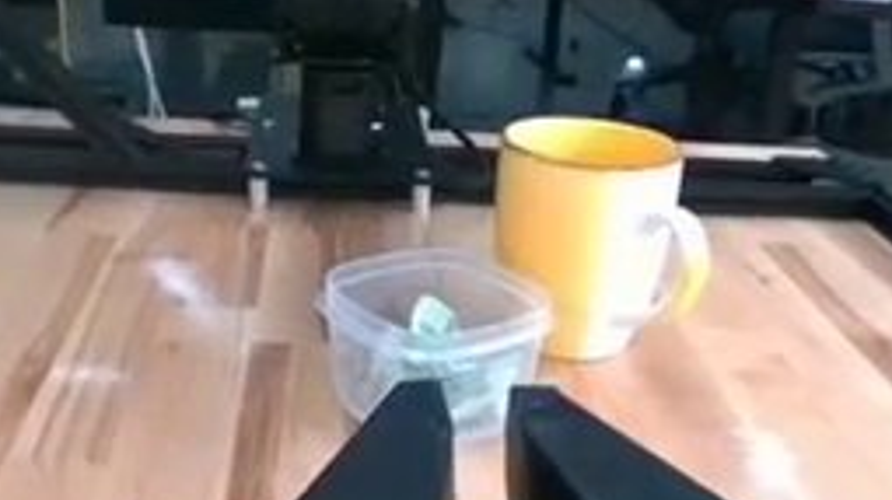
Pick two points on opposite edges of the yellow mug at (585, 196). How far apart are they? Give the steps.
True size ≈ 11.7 cm
Opposite edges: (561, 116), (629, 336)
Size in the image = √((629 − 561)² + (336 − 116)²) = 230 px
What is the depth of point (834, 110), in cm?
319.7
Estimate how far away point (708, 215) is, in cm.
78.4
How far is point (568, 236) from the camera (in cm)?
52.0
